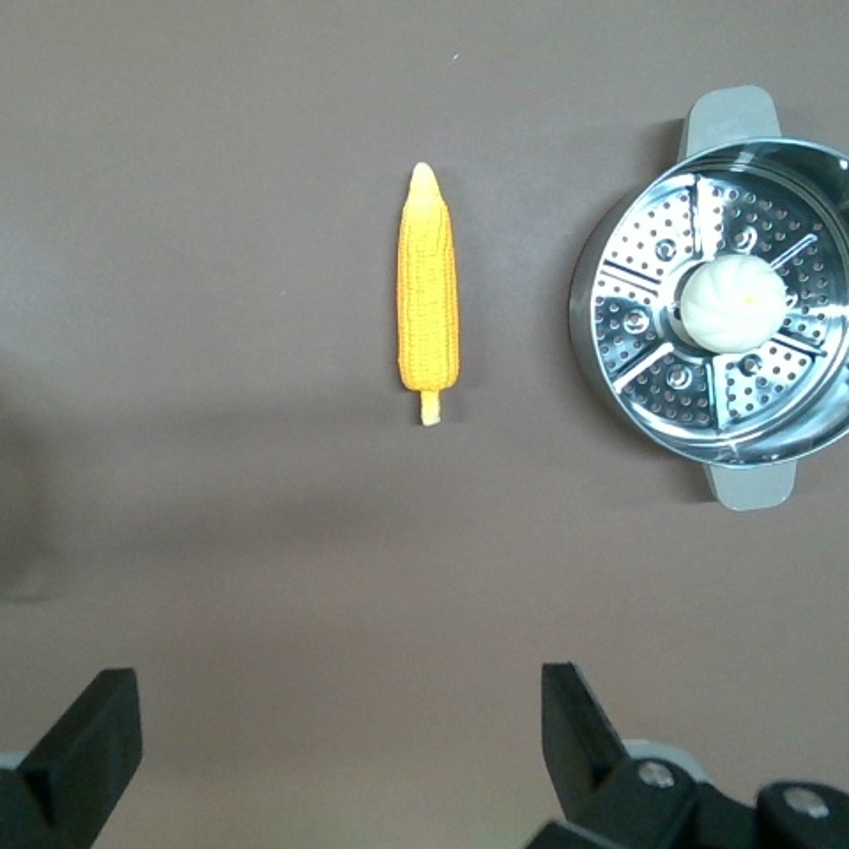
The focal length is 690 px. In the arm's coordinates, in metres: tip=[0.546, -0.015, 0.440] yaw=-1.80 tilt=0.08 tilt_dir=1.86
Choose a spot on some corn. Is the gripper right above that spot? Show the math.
Corn: at (428, 301)
Spot straight below the gripper: (407, 416)
Error right in the picture ≈ 0.019 m
Error up in the picture ≈ 0.097 m
Picture right, in the arm's axes = (cos(yaw), sin(yaw)) = (cos(-1.80), sin(-1.80)) = (-0.227, -0.974)
Picture up, in the arm's axes = (-sin(yaw), cos(yaw)) = (0.974, -0.227)
Move = error right * picture right + error up * picture up = 0.019 * (-0.227, -0.974) + 0.097 * (0.974, -0.227) = (0.090, -0.041) m
Target = tip + move = (0.546, -0.015) + (0.090, -0.041) = (0.636, -0.056) m
Length of the move = sqrt(0.090^2 + (-0.041)^2) = 0.099 m
Lined up (within 0.02 m)? 0.099 >= 0.02, so no
